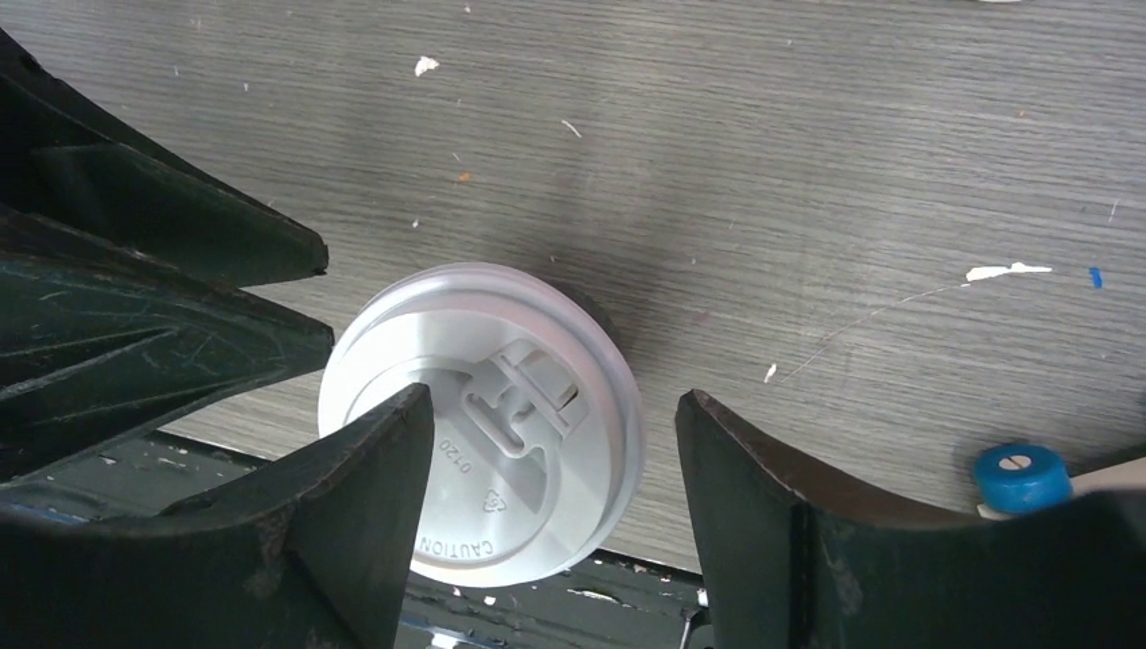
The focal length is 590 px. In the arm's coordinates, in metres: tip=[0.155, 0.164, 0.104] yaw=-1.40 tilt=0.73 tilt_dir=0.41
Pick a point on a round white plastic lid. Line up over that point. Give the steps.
Round white plastic lid: pixel (470, 330)
Going straight down, the gripper lands at: (554, 402)
Gap right in the picture ~ -0.018 m
Gap up in the picture ~ 0.019 m
Picture right, in the arm's axes = (cos(yaw), sin(yaw)) = (cos(-1.40), sin(-1.40)) = (0.170, -0.985)
Picture up, in the arm's axes = (-sin(yaw), cos(yaw)) = (0.985, 0.170)
Move = gap right * picture right + gap up * picture up = -0.018 * (0.170, -0.985) + 0.019 * (0.985, 0.170) = (0.016, 0.021) m
Target = tip + move = (0.155, 0.164) + (0.016, 0.021) = (0.171, 0.185) m
Length of the move = sqrt(0.016**2 + 0.021**2) = 0.026 m
Lined up before moving (within 0.02 m)? 0.026 >= 0.02, so no
